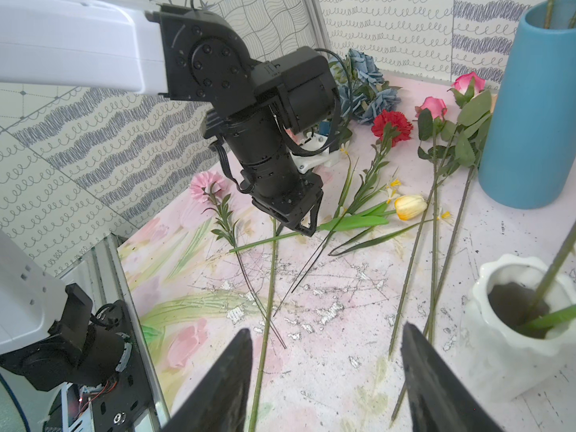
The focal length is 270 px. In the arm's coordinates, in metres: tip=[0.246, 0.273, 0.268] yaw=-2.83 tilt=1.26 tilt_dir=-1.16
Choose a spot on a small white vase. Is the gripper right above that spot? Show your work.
Small white vase: pixel (503, 361)
Spot straight below the gripper: (394, 426)
Offset right in the image ≈ 0.081 m
Offset up in the image ≈ 0.013 m
Image right, in the arm's axes = (cos(yaw), sin(yaw)) = (cos(-2.83), sin(-2.83)) = (-0.952, -0.307)
Image up, in the arm's axes = (-sin(yaw), cos(yaw)) = (0.307, -0.952)
Move = offset right × image right + offset up × image up = 0.081 × (-0.952, -0.307) + 0.013 × (0.307, -0.952) = (-0.073, -0.037) m
Target = tip + move = (0.246, 0.273) + (-0.073, -0.037) = (0.173, 0.236) m
Distance to move = √((-0.073)² + (-0.037)²) = 0.082 m
Lined up (within 0.02 m)? 0.082 ≥ 0.02, so no
